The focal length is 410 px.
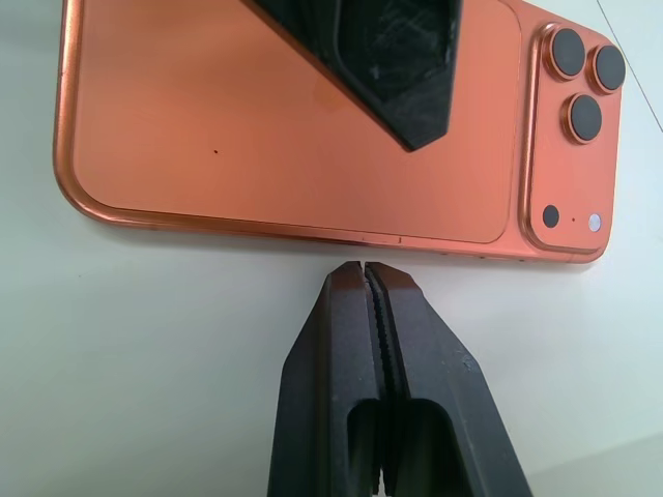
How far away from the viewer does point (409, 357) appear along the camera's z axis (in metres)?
0.062

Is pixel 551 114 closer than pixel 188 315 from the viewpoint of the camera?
No

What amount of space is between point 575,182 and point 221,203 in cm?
10.9

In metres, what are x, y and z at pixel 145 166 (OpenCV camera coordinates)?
(-0.035, -0.016, 0.079)

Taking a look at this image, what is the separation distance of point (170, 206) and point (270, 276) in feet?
0.096

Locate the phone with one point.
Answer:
(290, 125)

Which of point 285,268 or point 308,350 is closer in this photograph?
point 308,350

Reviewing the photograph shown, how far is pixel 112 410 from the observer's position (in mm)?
83

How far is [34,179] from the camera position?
8.5 centimetres

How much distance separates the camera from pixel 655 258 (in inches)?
6.16

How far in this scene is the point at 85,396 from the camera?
8.2 centimetres

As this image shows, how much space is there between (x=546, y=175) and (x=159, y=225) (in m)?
0.108

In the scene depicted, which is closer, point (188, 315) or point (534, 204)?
point (188, 315)

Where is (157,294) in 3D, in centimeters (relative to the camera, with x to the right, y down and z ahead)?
(-3.7, 1.0, 9.0)

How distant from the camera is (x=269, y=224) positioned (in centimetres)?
8.6

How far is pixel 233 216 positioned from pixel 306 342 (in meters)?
0.033

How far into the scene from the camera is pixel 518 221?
118 millimetres

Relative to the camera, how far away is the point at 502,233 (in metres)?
0.116
